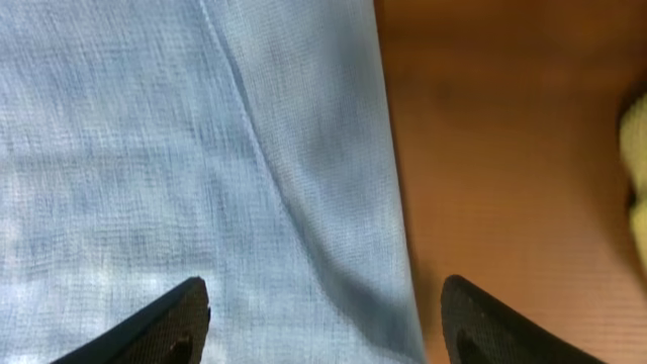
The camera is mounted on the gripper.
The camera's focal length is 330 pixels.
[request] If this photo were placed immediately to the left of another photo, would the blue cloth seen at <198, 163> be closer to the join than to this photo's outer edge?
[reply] no
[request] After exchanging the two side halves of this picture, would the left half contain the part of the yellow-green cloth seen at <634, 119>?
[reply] yes
